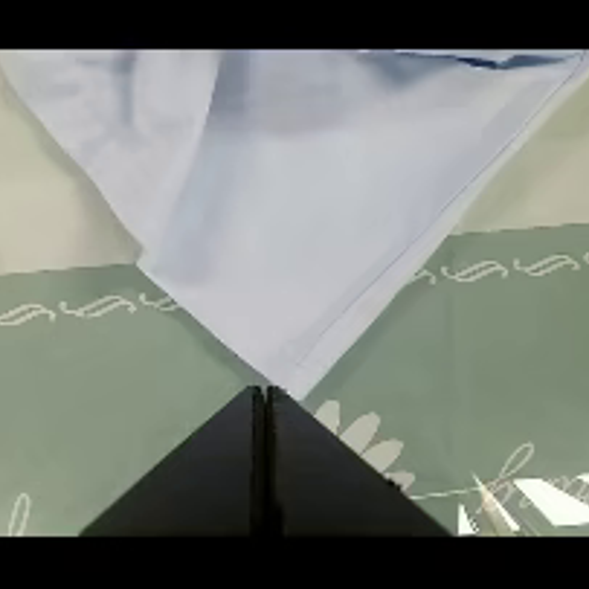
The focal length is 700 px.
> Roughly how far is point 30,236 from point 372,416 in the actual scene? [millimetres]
Approximately 181 millimetres
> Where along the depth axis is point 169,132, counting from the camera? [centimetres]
Approximately 29.5 centimetres
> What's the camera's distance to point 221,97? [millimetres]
Approximately 297 millimetres
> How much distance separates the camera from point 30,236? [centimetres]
Approximately 29.6 centimetres
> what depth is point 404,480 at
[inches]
Approximately 14.0 inches
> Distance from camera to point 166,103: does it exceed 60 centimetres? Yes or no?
No
